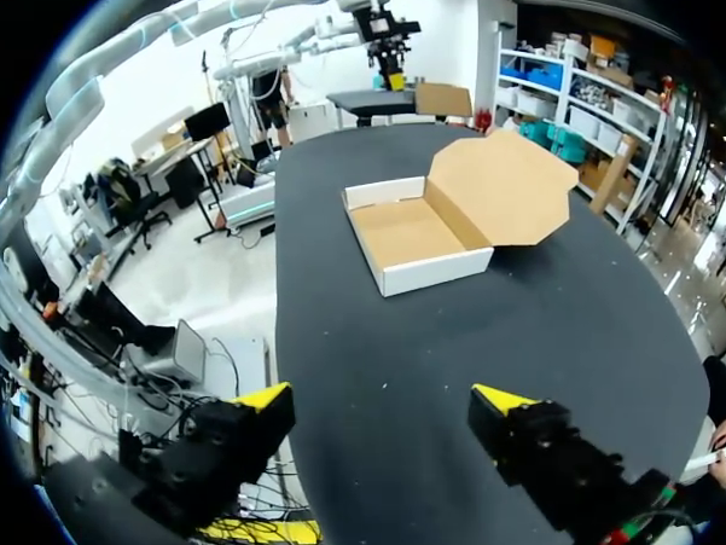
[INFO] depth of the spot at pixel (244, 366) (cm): 93
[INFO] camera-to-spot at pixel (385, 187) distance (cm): 40
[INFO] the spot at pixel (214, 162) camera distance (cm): 217
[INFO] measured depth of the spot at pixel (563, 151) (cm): 168
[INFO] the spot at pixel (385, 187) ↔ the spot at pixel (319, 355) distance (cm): 28
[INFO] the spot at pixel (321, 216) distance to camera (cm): 42
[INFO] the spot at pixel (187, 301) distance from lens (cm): 137
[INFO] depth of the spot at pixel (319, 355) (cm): 25
